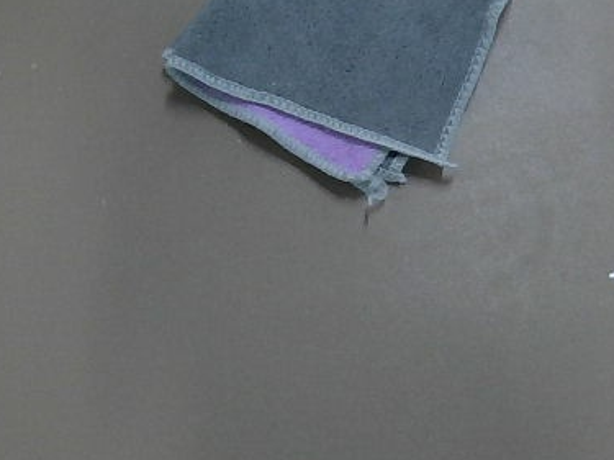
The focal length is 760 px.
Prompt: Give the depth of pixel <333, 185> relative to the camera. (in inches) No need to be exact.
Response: Pixel <333, 185> sits about 13 in away.

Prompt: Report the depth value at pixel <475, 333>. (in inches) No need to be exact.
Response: Pixel <475, 333> sits about 12 in away.

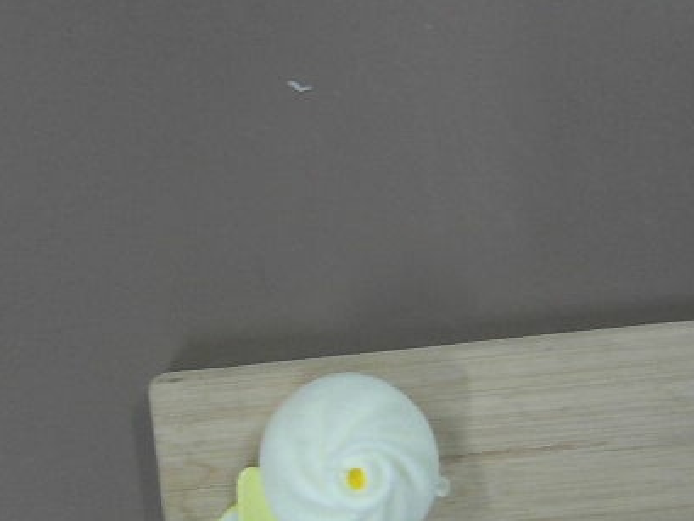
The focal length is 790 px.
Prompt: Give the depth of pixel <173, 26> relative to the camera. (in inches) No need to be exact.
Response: Pixel <173, 26> sits about 12 in away.

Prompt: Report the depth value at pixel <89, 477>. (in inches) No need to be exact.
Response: Pixel <89, 477> sits about 11 in away.

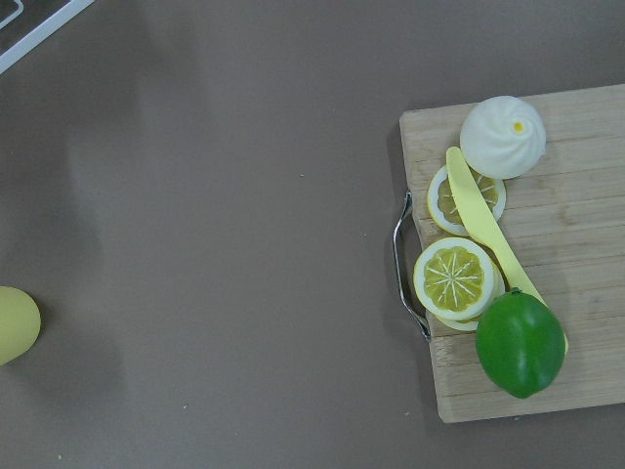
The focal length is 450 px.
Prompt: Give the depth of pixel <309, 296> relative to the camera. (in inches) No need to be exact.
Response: Pixel <309, 296> sits about 14 in away.

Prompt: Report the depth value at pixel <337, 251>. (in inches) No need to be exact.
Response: Pixel <337, 251> sits about 14 in away.

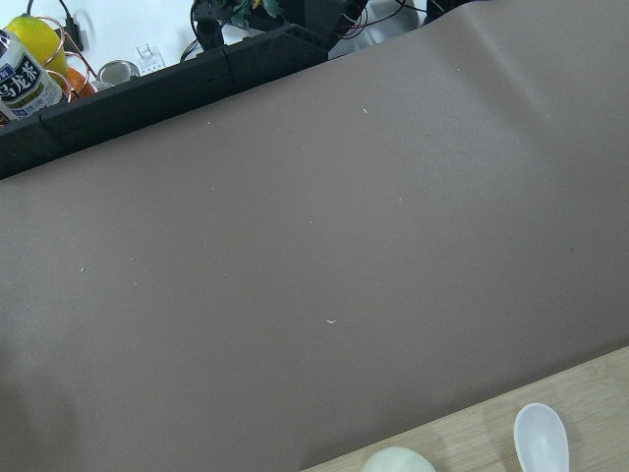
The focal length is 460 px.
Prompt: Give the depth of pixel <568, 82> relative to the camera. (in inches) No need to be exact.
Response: Pixel <568, 82> sits about 18 in away.

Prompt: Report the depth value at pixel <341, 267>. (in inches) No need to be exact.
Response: Pixel <341, 267> sits about 16 in away.

